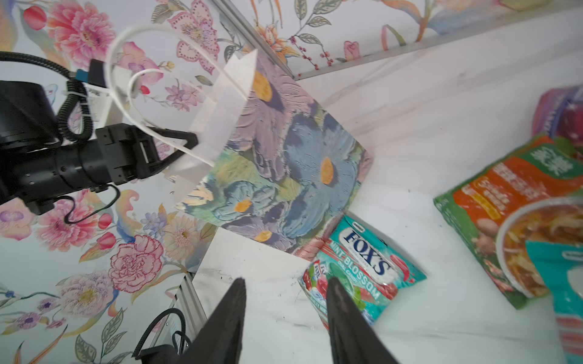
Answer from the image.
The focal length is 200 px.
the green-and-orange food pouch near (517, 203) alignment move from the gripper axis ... Right by 0.25 meters, then down by 0.04 meters
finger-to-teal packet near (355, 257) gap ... 0.23 meters
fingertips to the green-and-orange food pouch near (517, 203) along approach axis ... 0.11 meters
